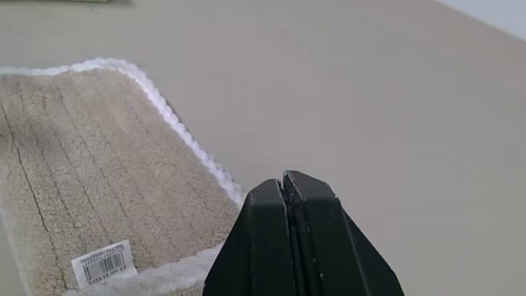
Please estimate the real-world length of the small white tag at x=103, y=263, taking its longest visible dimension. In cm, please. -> Probably 2.4 centimetres.
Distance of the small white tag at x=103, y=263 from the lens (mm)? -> The small white tag at x=103, y=263 sits about 177 millimetres away.
